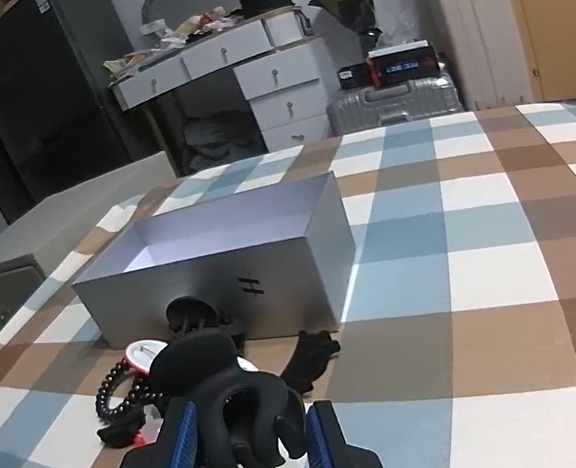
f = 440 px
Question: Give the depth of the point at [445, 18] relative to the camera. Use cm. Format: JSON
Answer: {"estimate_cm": 140.1}

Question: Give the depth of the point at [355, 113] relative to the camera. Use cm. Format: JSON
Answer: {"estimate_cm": 147.9}

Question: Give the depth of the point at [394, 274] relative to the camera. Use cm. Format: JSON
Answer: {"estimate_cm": 27.9}

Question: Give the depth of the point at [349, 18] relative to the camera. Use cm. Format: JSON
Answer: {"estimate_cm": 174.3}

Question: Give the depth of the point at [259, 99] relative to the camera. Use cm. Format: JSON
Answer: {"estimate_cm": 178.8}

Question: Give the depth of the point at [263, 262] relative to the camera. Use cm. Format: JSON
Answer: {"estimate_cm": 23.4}

